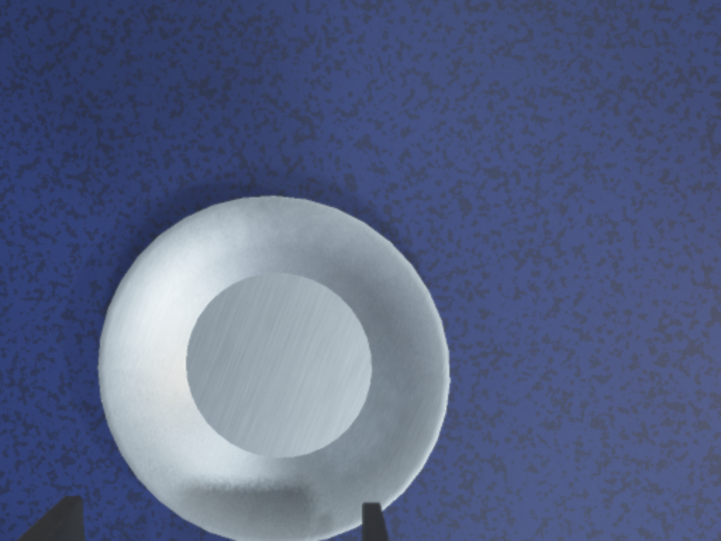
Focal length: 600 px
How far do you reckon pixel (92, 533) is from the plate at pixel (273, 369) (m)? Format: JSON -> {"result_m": 0.118}
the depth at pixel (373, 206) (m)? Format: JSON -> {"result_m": 0.264}
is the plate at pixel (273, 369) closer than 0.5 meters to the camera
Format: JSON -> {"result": true}
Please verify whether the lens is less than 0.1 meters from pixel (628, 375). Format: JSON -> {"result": false}
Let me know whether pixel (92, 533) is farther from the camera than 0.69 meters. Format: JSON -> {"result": false}
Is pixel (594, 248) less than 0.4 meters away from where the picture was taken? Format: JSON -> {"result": true}
